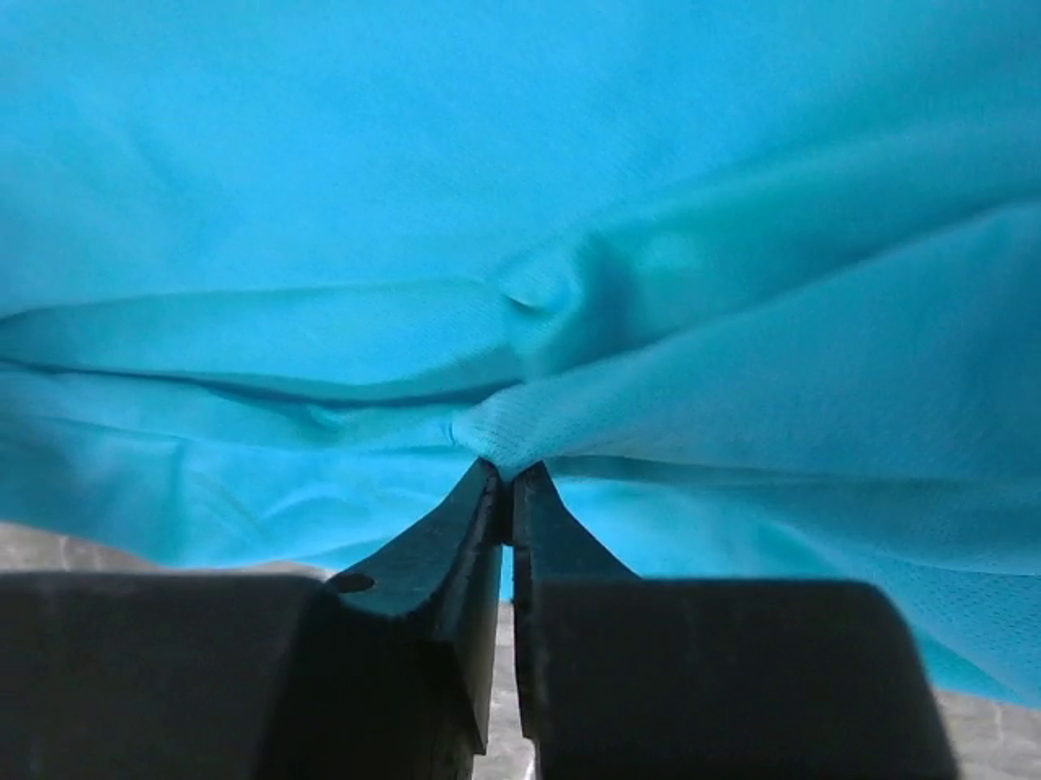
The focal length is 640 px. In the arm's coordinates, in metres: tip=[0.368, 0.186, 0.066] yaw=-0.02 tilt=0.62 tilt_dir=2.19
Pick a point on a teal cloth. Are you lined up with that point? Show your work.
Teal cloth: at (506, 472)
Spot straight below the gripper: (567, 407)
Error right in the image ≈ 0.008 m (as if seen from straight overhead; perspective puts the point's pixel left of the landing spot)
Error up in the image ≈ 0.010 m (as if seen from straight overhead; perspective puts the point's pixel below the landing spot)
Image right, in the arm's axes = (cos(yaw), sin(yaw)) = (cos(-0.02), sin(-0.02)) = (1.000, -0.020)
Image up, in the arm's axes = (-sin(yaw), cos(yaw)) = (0.020, 1.000)
Move = error right · image right + error up · image up = 0.008 · (1.000, -0.020) + 0.010 · (0.020, 1.000) = (0.008, 0.010) m
New position = tip + move = (0.368, 0.186) + (0.008, 0.010) = (0.376, 0.196) m
Distance to move = √(0.008² + 0.010²) = 0.013 m
Lined up (within 0.02 m)? 0.013 < 0.02, so yes
